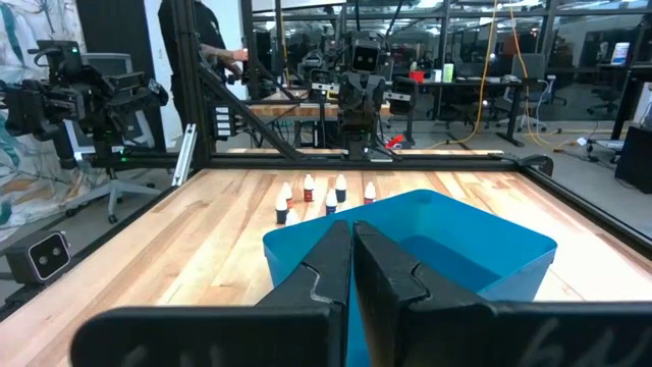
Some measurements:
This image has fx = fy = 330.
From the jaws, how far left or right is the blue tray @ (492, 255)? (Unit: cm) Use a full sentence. In the left-right direction, the blue tray @ (492, 255) is displaced from the claw by 18.8 cm right.
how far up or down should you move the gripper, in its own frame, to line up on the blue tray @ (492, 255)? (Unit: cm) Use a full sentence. The up/down move of the end effector in its own frame that lines it up with the blue tray @ (492, 255) is 16.2 cm down.
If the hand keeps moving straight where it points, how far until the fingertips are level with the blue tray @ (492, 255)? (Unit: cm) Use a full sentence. To be level with the blue tray @ (492, 255), the gripper must still advance 24.1 cm.
